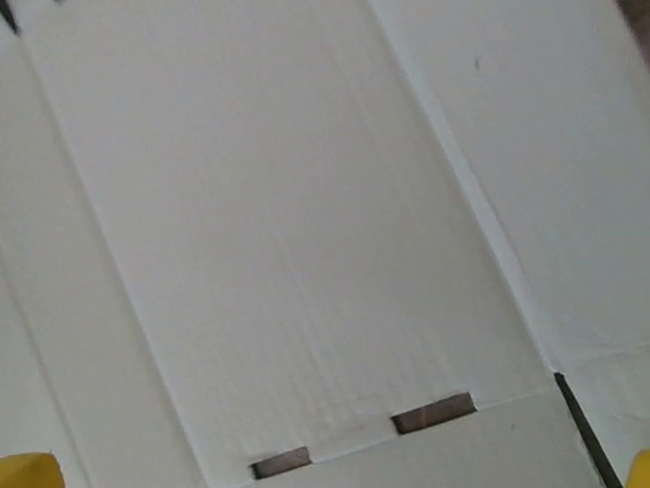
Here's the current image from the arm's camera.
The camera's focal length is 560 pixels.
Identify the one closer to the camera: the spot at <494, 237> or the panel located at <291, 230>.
The spot at <494, 237> is in front.
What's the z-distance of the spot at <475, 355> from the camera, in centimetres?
The spot at <475, 355> sits about 11.6 centimetres away.
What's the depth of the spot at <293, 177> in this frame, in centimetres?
13.3 centimetres, roughly.
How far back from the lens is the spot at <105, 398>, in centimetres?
17.3 centimetres, roughly.
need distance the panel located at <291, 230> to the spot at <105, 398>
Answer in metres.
~0.088 metres
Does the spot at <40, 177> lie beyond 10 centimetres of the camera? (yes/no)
yes
